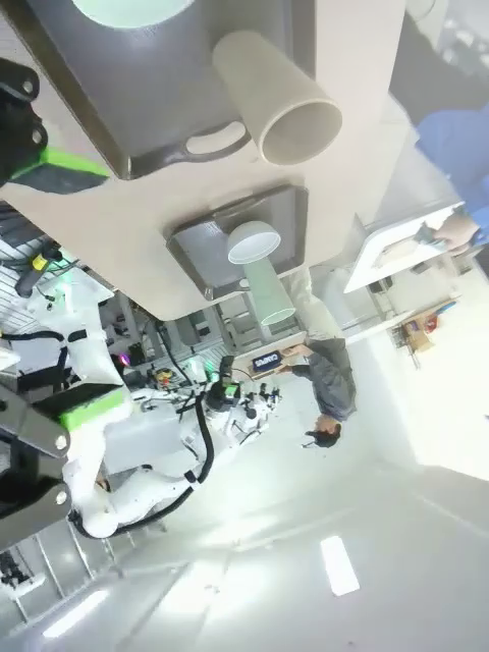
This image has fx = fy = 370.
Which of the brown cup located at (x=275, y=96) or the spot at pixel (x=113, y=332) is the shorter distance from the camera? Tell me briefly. the brown cup located at (x=275, y=96)
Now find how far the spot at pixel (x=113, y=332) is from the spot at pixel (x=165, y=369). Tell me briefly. Roughly 3 ft in a straight line.
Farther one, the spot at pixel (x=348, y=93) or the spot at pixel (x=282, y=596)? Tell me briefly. The spot at pixel (x=282, y=596) is more distant.
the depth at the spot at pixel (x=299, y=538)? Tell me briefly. Estimated at 10 ft.
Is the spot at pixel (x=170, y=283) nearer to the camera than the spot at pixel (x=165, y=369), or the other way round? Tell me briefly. Closer: the spot at pixel (x=170, y=283)
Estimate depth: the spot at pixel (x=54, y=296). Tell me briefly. Roughly 3 ft from the viewpoint.
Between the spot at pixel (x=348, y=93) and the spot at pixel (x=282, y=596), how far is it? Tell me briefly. About 10 ft.
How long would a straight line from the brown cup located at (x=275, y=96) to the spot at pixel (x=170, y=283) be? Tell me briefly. The distance is about 2 ft.
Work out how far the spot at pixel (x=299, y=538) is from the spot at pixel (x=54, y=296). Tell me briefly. That's roughly 11 ft.
